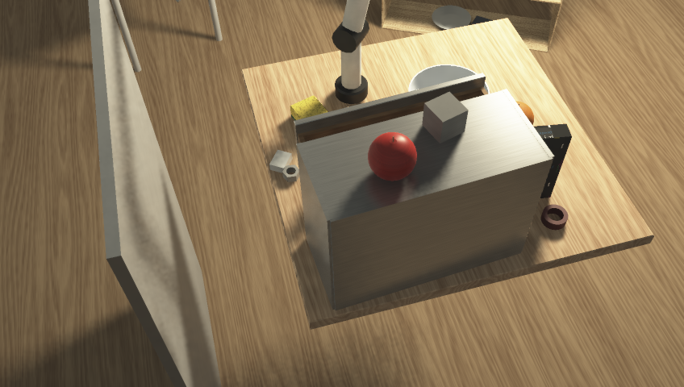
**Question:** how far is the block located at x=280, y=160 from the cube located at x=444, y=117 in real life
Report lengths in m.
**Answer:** They're about 0.47 m apart.

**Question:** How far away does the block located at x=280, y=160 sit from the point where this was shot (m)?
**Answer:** 1.47 m.

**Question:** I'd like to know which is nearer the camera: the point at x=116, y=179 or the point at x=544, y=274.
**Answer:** The point at x=116, y=179 is closest.

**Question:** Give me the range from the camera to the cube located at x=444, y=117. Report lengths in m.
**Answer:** Looks like 1.11 m.

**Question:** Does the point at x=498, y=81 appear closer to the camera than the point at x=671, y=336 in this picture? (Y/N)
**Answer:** Y

